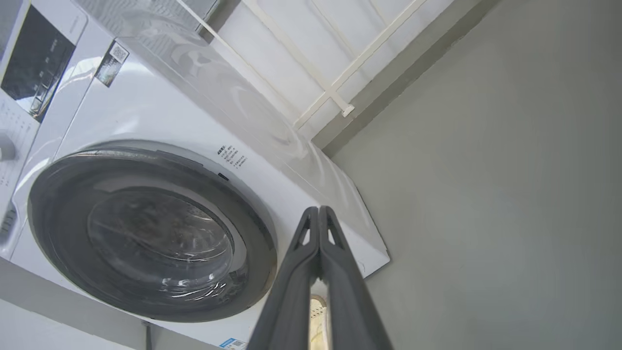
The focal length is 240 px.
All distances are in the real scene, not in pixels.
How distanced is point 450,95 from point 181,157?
0.84m

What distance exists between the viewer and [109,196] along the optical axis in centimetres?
43.2

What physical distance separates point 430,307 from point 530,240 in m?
0.22

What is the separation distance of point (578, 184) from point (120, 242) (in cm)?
90.0

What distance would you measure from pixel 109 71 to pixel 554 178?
0.76m

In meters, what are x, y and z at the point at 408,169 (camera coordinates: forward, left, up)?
(0.754, -0.312, 0.015)

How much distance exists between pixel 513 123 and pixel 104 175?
0.85 metres

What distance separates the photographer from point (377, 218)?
0.73m

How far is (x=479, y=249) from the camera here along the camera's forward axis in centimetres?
46.5

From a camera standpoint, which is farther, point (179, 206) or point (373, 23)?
point (373, 23)

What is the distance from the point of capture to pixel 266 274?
508 millimetres

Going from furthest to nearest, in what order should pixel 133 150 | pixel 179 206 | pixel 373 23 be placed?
1. pixel 373 23
2. pixel 179 206
3. pixel 133 150

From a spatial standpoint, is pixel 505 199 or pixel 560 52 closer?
pixel 505 199

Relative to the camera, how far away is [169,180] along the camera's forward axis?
37.4 cm

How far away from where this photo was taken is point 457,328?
1.361 ft

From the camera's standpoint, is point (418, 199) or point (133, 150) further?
point (418, 199)

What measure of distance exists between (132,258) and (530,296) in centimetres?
77.1

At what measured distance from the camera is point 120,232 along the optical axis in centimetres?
50.7

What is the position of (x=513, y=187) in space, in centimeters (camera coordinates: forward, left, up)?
(48.2, -41.9, -2.8)

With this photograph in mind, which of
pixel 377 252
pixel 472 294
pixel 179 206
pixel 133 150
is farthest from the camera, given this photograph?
pixel 377 252

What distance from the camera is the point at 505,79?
2.162 feet

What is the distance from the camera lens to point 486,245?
1.507 feet

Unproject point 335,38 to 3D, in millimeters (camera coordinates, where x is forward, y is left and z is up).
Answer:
(1058, -113, 601)
